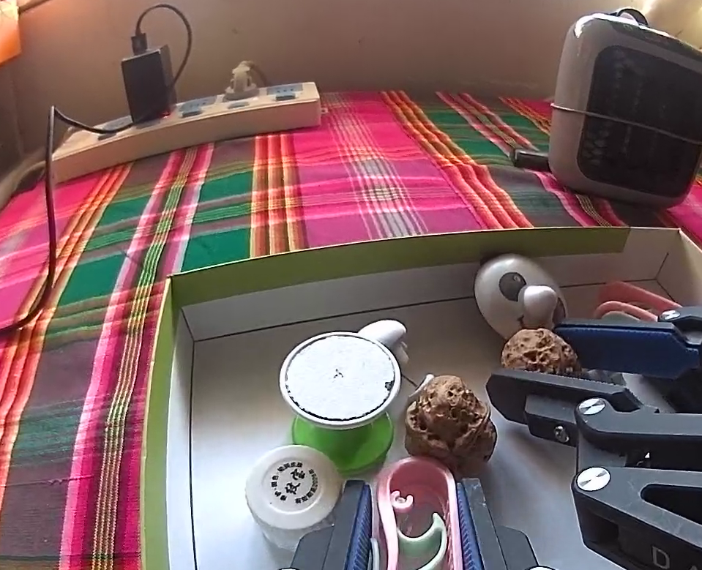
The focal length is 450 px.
- Work out how far the spot at [580, 214] is from the camera's viewpoint. (in cm) Reply in plain English.
- Somewhere near 26.6 cm.
- The spot at [253, 319] or the spot at [157, 173]: which one is farther away from the camera? Reply in plain English.
- The spot at [157, 173].
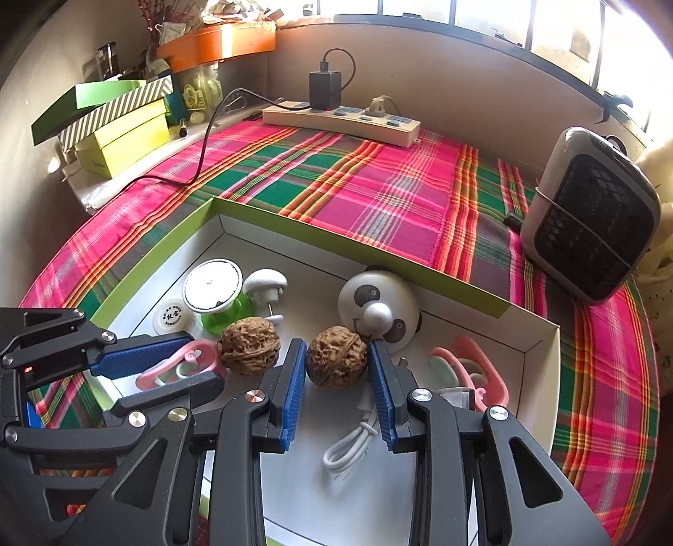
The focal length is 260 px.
- Work out how far the spot at [503, 274] is from the camera's viewpoint. (in cm) Reply in plain English.
- Somewhere near 17.4 cm.
- The spot at [297, 227] or the spot at [372, 80]: which one is farther away from the camera? Reply in plain English.
- The spot at [372, 80].
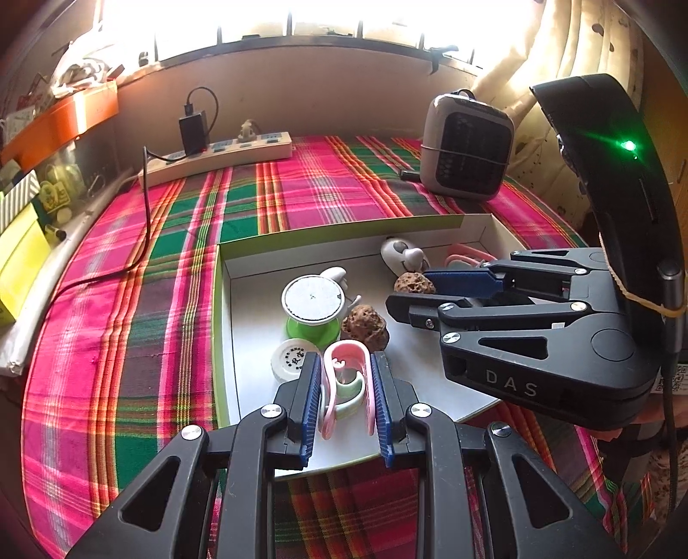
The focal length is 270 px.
- Work out how far the spot at [331, 440] is from the camera's viewpoint. (in cm) Reply in plain English.
- Somewhere near 12.1 cm.
- The spot at [142, 220] or the spot at [377, 374]: which one is farther away from the camera? Reply in plain English.
- The spot at [142, 220].
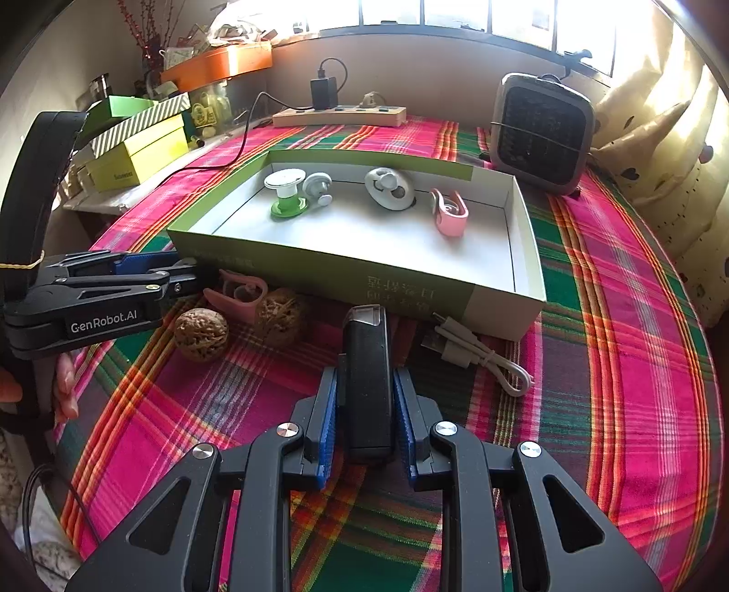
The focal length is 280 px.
- Work out how far the spot at [598, 308] is from the camera's viewpoint. (in cm) Reply in plain English.
- Somewhere near 15.0 cm.
- The spot at [423, 348] or the spot at [290, 225]: which one is farther away from the camera? Reply in plain English.
- The spot at [290, 225].
